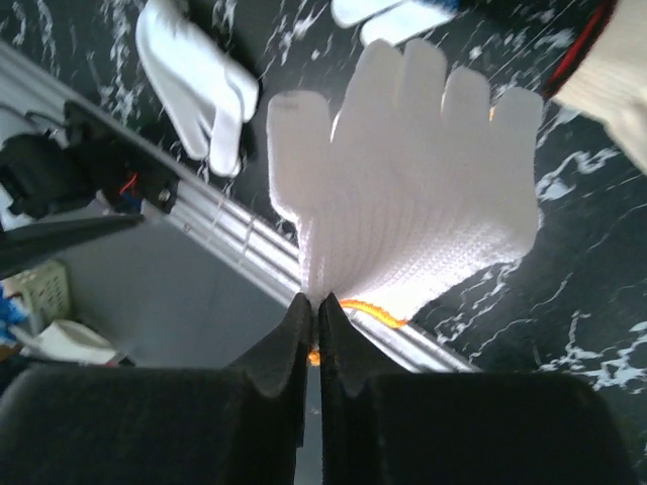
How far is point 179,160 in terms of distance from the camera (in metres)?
0.49

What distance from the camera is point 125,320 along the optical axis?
0.75m

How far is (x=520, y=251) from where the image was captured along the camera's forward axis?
15.7 centimetres

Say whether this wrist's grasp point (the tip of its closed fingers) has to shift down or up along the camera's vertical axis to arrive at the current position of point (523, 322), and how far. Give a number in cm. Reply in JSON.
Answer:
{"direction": "down", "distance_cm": 5.3}

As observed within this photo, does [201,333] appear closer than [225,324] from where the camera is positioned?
No

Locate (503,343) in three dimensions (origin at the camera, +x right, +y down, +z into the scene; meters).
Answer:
(0.181, 0.097, 0.397)

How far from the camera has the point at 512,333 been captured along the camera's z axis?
0.39 m

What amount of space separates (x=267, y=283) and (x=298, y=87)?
0.821 feet

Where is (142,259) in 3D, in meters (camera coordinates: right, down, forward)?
(-0.289, 0.020, 0.627)

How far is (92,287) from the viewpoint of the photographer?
750 millimetres

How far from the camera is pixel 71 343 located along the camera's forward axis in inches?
29.07

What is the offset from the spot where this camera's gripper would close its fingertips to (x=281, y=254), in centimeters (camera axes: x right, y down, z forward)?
(-5.0, -1.1, 33.6)

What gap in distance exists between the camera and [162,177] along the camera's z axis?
504 mm

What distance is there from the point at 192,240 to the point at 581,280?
456mm

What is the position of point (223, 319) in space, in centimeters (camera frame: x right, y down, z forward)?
(-15.1, 11.0, 59.7)

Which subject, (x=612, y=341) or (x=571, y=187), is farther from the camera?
(x=612, y=341)

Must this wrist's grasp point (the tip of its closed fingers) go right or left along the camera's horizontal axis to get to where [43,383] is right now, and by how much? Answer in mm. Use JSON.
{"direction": "left", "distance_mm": 20}

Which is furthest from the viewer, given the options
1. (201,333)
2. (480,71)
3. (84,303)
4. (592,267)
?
(84,303)

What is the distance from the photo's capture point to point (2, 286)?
70.7 cm

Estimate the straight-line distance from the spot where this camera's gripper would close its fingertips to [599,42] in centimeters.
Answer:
25.6

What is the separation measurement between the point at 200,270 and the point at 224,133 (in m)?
0.23

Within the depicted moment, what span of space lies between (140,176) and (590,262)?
0.52 meters

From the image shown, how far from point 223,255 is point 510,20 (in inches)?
15.98

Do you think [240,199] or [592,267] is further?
[240,199]

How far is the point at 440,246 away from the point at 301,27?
0.938 ft

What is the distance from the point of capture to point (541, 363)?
0.39 meters

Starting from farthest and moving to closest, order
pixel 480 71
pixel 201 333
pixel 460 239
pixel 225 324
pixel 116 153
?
pixel 201 333 > pixel 225 324 > pixel 116 153 > pixel 480 71 > pixel 460 239
